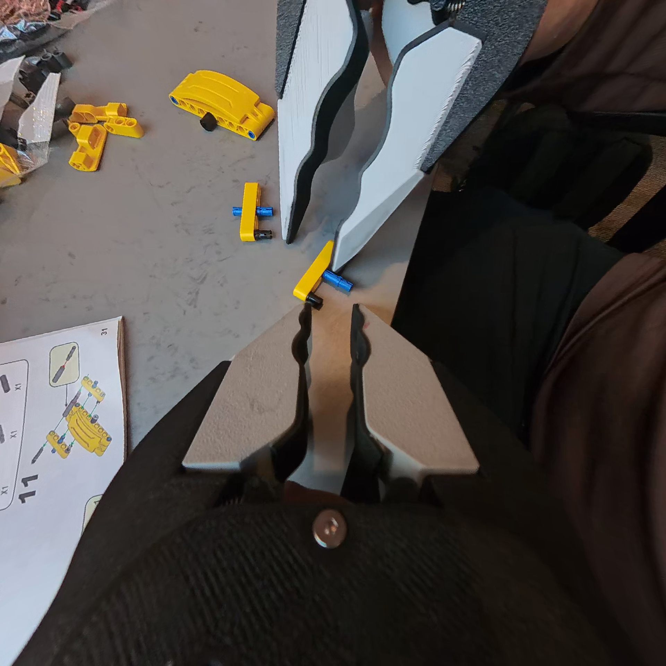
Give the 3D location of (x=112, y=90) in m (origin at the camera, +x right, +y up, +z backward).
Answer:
(-0.159, 0.176, -0.202)

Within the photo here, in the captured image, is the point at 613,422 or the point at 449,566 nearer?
the point at 449,566

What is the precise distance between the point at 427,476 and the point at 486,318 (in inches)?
8.28

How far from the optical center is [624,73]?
0.167 meters

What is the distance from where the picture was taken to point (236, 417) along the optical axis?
2.94 inches

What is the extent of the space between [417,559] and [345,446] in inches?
3.63

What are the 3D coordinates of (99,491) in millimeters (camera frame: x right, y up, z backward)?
(-107, -73, -128)

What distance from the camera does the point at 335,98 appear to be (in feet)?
0.409

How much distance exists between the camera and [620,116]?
0.618 feet

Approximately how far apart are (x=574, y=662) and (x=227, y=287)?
16.9cm

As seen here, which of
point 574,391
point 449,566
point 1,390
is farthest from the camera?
point 574,391

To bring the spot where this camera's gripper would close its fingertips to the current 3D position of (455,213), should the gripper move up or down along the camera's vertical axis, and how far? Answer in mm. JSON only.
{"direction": "up", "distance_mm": 96}

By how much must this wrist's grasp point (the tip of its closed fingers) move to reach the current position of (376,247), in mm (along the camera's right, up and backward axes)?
(26, 36, -13)

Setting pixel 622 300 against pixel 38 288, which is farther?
pixel 622 300

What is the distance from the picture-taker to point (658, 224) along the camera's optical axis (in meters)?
0.306

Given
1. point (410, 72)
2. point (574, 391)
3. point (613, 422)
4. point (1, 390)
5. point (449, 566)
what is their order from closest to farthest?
point (449, 566) → point (410, 72) → point (1, 390) → point (613, 422) → point (574, 391)

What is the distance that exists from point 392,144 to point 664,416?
0.203m

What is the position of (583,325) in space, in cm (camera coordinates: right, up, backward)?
(21.0, 0.6, -23.5)

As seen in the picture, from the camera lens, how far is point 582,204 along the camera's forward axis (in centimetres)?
58.0

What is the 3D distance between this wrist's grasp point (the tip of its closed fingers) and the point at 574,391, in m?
0.192

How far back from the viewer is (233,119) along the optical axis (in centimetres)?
18.0

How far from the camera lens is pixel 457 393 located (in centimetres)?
8.2

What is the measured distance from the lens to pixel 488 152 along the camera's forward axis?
628 millimetres

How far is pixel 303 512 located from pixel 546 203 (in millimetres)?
787

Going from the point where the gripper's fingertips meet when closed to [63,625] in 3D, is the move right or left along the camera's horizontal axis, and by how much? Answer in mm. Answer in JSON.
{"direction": "left", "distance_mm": 40}

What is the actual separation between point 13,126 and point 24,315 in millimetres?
142

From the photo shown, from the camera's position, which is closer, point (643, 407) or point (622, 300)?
point (643, 407)
